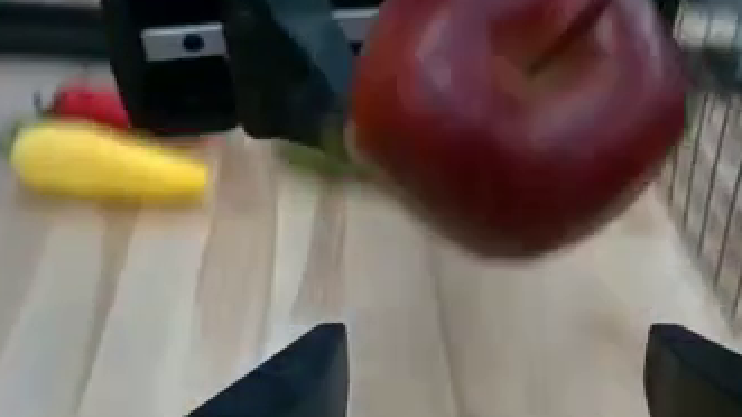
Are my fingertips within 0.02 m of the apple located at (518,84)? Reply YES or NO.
NO
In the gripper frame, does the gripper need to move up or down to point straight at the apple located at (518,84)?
up
